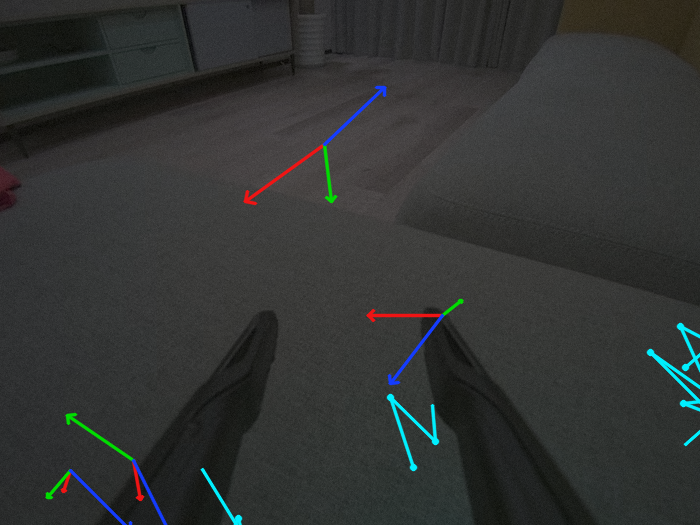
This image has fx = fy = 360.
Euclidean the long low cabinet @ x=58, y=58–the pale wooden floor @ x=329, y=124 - 47.3 inches
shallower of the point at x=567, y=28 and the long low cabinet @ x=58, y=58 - the long low cabinet @ x=58, y=58
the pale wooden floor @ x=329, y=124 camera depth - 71.0 inches
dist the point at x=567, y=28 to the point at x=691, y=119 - 79.7 inches
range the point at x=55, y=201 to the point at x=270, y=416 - 14.0 inches
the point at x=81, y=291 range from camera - 9.0 inches
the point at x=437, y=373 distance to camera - 3.5 inches
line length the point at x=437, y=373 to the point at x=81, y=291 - 9.6 inches
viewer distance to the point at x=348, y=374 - 6.8 inches
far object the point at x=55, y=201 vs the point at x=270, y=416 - the point at x=55, y=201
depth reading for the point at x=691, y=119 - 24.0 inches
